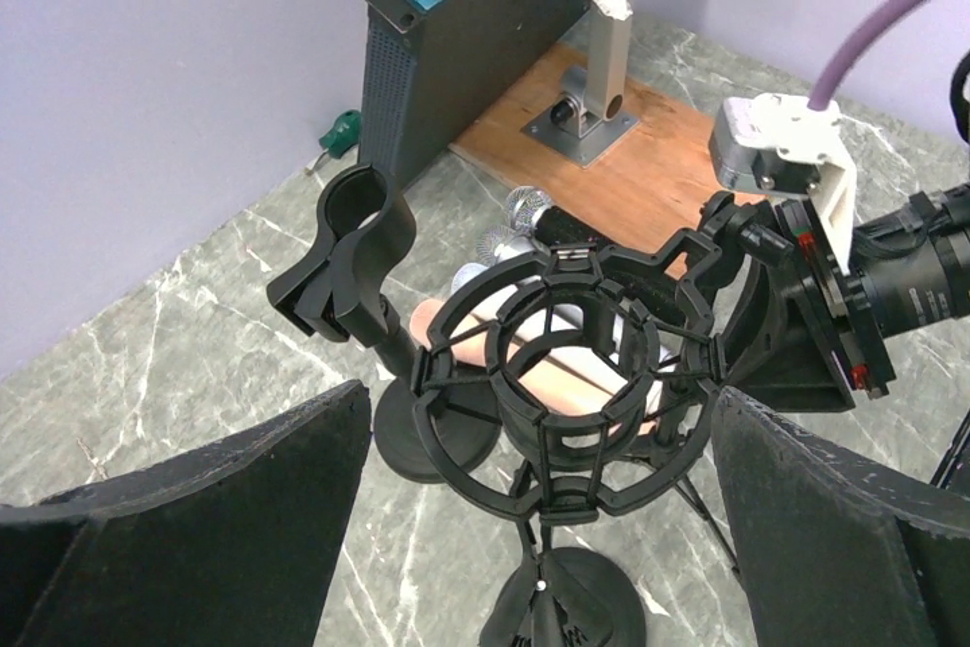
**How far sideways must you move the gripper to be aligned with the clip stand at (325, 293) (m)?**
0.117 left

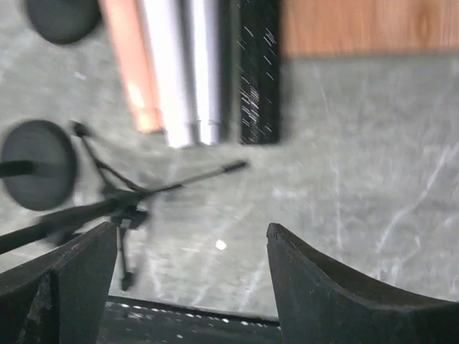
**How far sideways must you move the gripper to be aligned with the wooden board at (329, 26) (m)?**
0.115 right

